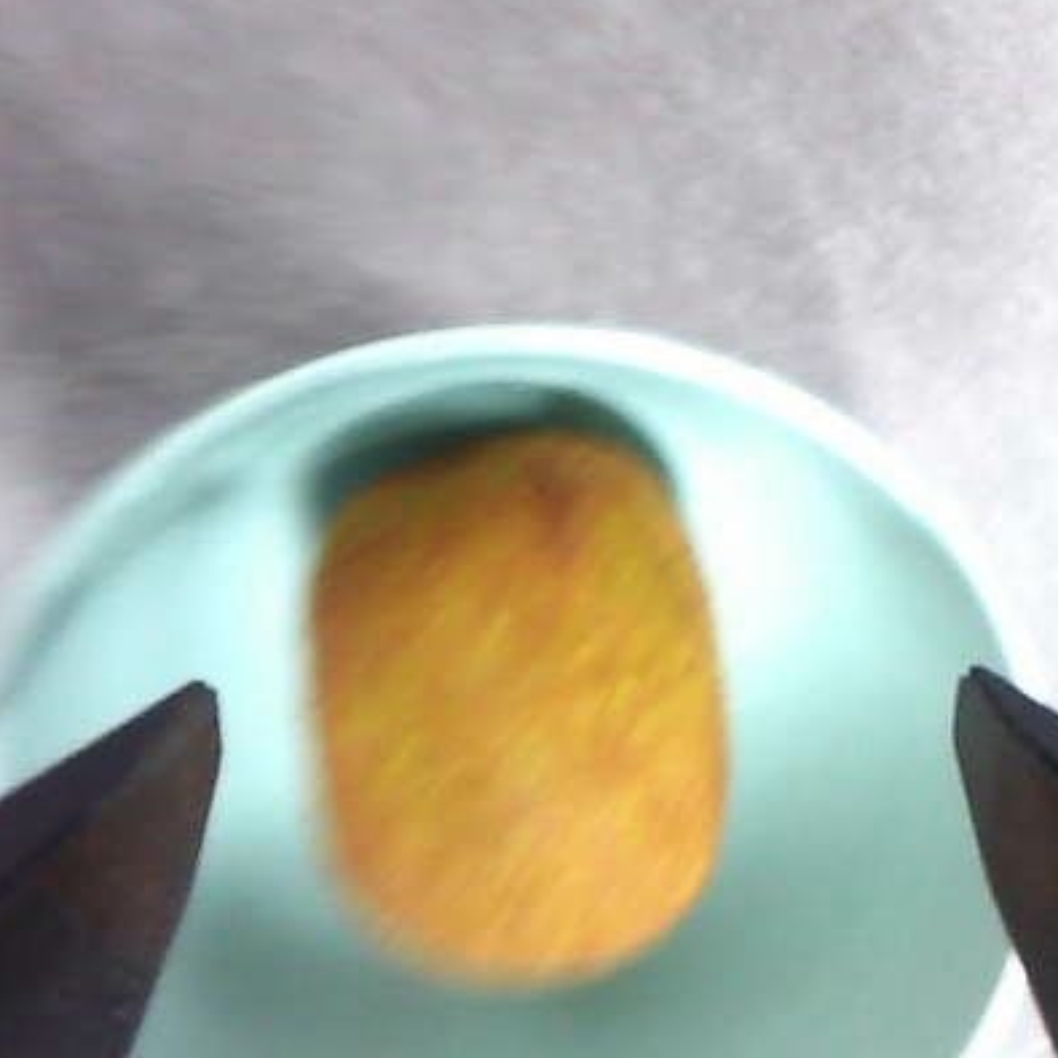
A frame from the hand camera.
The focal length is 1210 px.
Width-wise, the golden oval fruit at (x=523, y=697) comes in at 51 millimeters.
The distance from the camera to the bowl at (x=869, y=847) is 195 millimeters.
